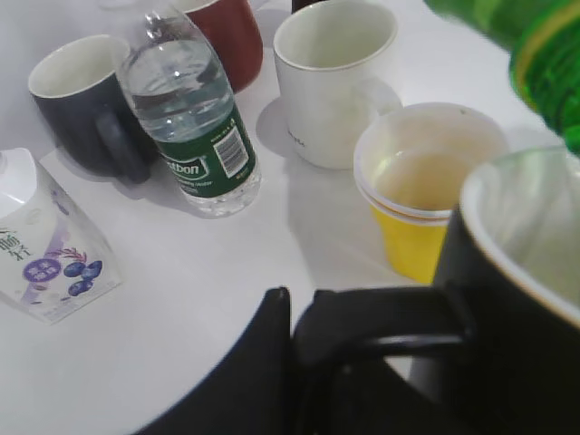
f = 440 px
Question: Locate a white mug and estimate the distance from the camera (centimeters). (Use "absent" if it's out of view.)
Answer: <330, 78>, 27.3 cm

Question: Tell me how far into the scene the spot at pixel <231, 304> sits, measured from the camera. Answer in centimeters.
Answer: 28.0 cm

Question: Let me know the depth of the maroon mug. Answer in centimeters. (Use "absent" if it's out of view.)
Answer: 38.8 cm

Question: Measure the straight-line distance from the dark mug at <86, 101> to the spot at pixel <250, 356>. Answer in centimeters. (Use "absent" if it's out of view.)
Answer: 28.4 cm

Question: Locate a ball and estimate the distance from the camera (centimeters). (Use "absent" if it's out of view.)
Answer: absent

